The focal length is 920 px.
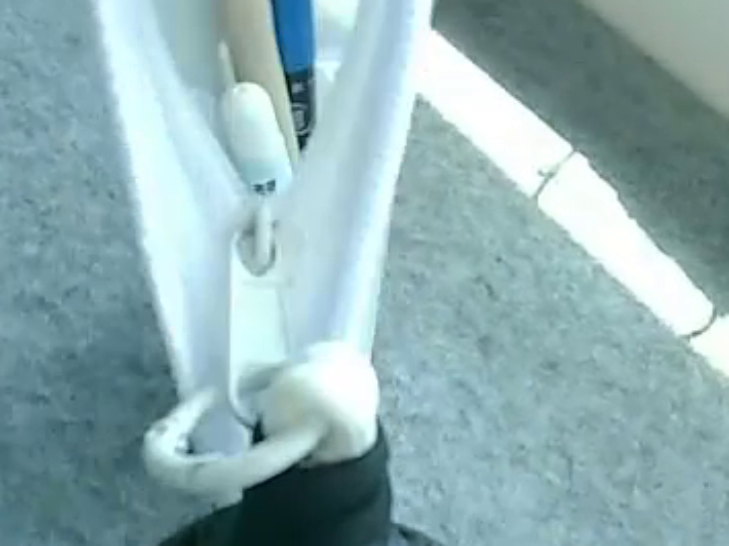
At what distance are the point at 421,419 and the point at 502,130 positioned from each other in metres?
0.166

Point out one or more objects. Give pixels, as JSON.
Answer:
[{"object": "pencil", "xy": [241, 19]}]

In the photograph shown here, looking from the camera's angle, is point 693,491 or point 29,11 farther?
point 29,11

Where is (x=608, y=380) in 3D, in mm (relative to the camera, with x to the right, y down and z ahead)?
(97, 43, 366)

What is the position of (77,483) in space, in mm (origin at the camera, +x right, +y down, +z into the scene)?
(-87, 64, 276)

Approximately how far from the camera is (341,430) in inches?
3.39

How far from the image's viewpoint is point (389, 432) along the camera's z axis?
1.054ft

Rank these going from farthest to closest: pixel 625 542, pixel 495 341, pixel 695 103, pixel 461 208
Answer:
pixel 695 103, pixel 461 208, pixel 495 341, pixel 625 542

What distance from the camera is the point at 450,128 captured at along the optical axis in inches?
16.76

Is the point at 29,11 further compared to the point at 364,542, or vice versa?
the point at 29,11

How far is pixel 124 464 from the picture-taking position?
0.284 m

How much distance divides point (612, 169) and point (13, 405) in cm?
29.1

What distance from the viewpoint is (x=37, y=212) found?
33.1 cm

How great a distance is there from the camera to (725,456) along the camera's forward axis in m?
0.361

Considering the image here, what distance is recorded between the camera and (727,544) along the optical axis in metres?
0.336

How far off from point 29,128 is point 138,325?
0.093 m

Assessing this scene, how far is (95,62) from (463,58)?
17.5cm

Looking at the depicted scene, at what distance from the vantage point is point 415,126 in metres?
0.417
